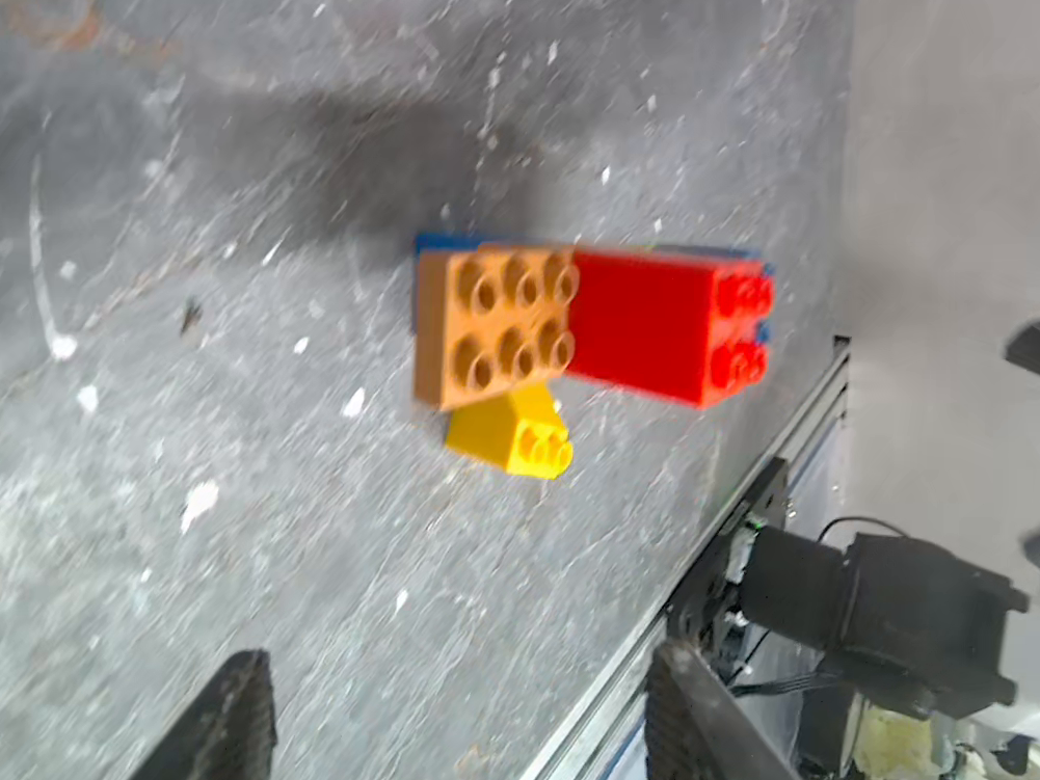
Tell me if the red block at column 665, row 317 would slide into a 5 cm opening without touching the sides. Yes
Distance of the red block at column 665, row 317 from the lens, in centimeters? ~16.3 cm
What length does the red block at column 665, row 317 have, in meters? ~0.047 m
